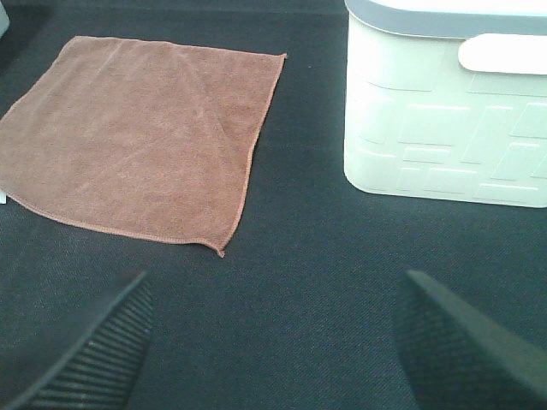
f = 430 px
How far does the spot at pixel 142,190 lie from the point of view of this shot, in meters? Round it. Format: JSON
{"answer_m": 0.45}
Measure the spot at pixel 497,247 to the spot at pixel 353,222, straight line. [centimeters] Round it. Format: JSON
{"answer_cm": 13}
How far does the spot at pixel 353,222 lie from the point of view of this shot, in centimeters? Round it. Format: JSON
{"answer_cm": 42}
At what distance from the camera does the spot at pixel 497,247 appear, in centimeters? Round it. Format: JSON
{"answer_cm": 39}
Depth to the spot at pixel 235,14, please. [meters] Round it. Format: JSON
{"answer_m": 0.65}
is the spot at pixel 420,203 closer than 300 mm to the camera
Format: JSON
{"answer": false}
